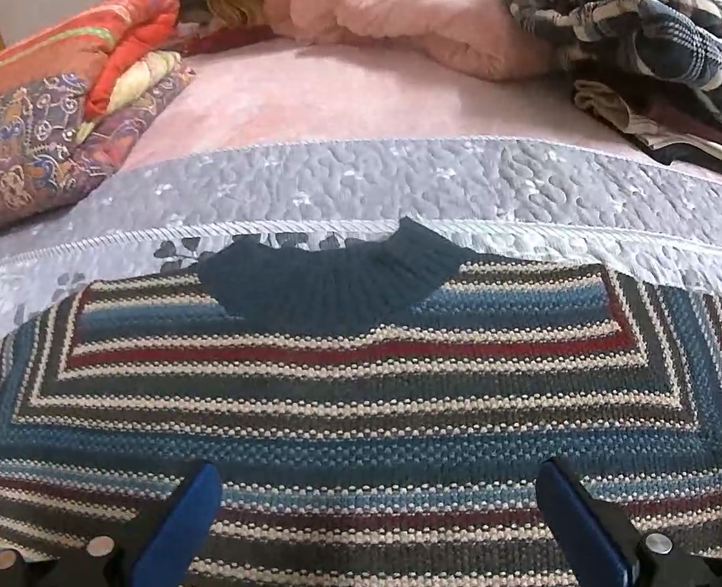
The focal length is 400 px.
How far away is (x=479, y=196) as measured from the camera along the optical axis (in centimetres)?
34.2

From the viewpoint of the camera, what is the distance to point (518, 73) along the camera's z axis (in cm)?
52.3

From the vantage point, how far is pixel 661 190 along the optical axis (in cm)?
34.9

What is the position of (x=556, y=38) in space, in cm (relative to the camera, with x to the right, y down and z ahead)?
(26.9, -37.9, 43.1)

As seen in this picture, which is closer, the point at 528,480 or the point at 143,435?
the point at 528,480

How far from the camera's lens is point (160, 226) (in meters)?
0.348

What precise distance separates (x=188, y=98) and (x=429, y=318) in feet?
2.098

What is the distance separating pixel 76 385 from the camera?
228mm

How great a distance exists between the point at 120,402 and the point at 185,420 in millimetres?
56

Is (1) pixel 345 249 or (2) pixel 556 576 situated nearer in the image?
(2) pixel 556 576

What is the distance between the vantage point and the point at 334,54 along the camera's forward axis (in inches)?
27.08

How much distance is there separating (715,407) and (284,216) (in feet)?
1.215

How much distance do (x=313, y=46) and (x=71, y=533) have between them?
91.2 centimetres

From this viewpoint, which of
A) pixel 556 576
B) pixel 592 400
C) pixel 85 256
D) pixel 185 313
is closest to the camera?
pixel 556 576

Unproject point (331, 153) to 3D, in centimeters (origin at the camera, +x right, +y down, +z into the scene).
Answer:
(-3.3, -15.1, 40.7)

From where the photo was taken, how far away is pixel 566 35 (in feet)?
1.286

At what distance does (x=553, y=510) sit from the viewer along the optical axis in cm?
9.0

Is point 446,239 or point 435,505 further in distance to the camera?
point 446,239

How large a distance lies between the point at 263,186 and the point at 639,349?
0.352 meters

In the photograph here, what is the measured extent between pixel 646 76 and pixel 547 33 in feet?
0.505

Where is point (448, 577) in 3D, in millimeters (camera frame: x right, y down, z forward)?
(41, 132, 147)

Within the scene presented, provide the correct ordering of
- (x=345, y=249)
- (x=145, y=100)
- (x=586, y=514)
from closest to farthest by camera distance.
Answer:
(x=586, y=514)
(x=345, y=249)
(x=145, y=100)

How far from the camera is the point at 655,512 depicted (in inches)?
5.69
